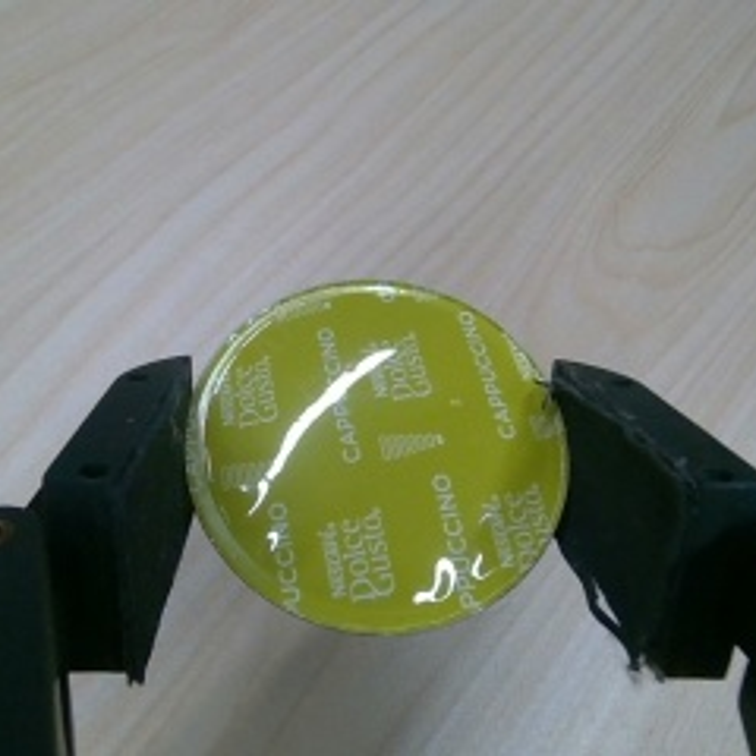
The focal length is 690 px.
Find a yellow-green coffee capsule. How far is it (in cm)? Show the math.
Pixel: (379, 442)
Edges: (190, 458), (565, 458)
Apparent size = 565 - 190 = 375 px
Actual size ≈ 4.7 cm
Distance from the camera = focal length * actual size / apparent size = 690 * 4.7 / 375 = 8.6 cm
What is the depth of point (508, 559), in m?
0.079
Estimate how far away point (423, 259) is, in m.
0.206
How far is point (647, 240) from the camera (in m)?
0.213
